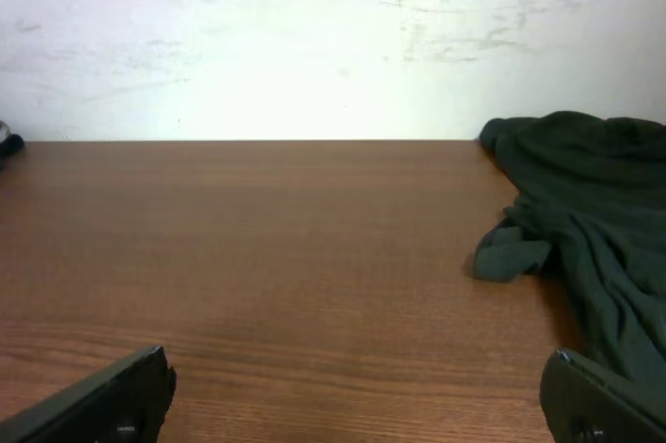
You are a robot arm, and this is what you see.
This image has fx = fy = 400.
How should I move, left or right, to get my gripper in line with the printed black garment located at x=629, y=216?
Answer: right
if the hand moves 0.2 m straight ahead, does it still fall short of the printed black garment located at x=629, y=216
Write 1 for yes and 0 for no.
Answer: 1
